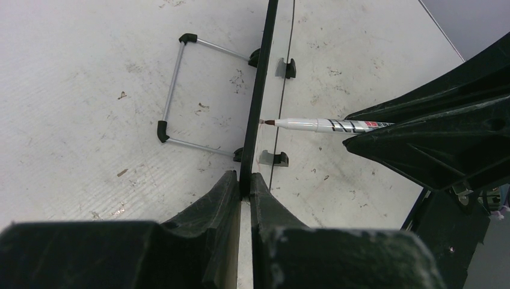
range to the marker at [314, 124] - 176 mm.
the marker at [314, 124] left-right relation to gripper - Right.
